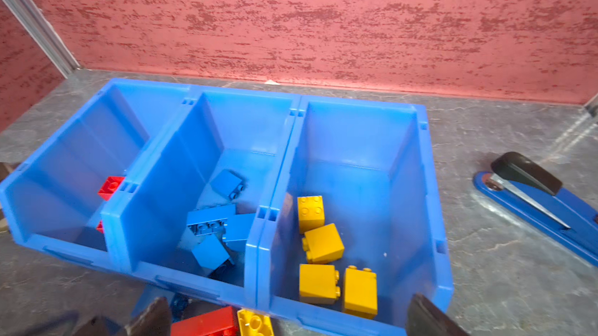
Measured from the gripper's fingertips, the closer of the stapler near (520, 184) and the yellow lego near (359, 304) is the yellow lego.
The vertical direction in the picture that takes the yellow square brick near (309, 204) to the yellow lego near (359, 304) is down.
In this photo, the way the stapler near (520, 184) must go, left or right, to reach the yellow square brick near (309, 204) is left.
